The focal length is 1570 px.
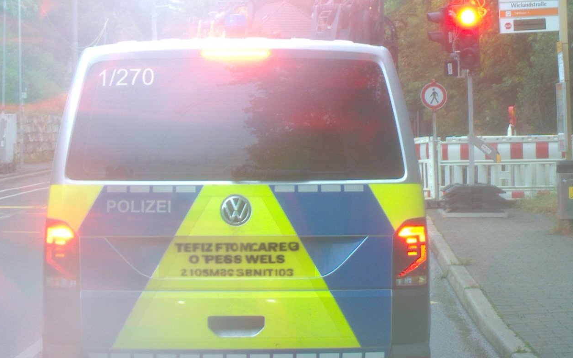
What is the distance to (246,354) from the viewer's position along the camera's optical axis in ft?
22.8

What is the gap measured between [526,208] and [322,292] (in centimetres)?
1757

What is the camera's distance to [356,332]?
7030mm

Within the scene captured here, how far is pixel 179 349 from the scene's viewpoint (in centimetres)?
698

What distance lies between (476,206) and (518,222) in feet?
3.08

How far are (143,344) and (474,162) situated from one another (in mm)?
17745

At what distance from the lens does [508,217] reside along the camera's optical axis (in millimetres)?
22185

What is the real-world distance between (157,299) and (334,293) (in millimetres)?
790

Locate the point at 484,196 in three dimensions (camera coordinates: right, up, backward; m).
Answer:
(3.04, -0.27, -24.18)

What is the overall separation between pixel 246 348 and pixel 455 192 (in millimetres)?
15938

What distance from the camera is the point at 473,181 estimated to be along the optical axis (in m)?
24.5

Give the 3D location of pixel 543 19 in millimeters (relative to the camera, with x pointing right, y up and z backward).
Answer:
(3124, 1919, -19135)

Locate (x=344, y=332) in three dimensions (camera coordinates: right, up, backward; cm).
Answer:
(26, -68, -703)

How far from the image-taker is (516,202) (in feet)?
79.0

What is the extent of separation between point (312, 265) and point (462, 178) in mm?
19658

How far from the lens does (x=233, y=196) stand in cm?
699

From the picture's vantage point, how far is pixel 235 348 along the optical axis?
6.97 metres

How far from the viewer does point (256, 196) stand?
699 cm
